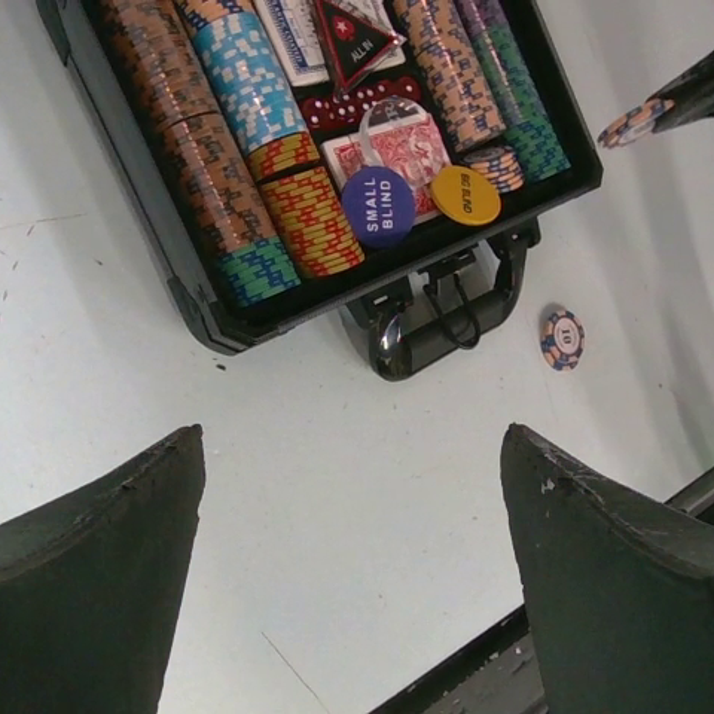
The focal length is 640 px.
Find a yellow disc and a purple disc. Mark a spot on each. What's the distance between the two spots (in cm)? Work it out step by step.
Yellow disc: at (469, 200), depth ~ 40.5 cm
Purple disc: at (381, 208), depth ~ 37.6 cm
Difference in the image plane ~ 5.8 cm
Depth difference = 40.5 - 37.6 = 2.9 cm
Distance = sqrt(difference in the image plane**2 + depth difference**2) = sqrt(5.8**2 + 2.9**2) = 6.5 cm
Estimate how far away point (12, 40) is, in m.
0.316
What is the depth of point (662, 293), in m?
0.566
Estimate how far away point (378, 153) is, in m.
0.387
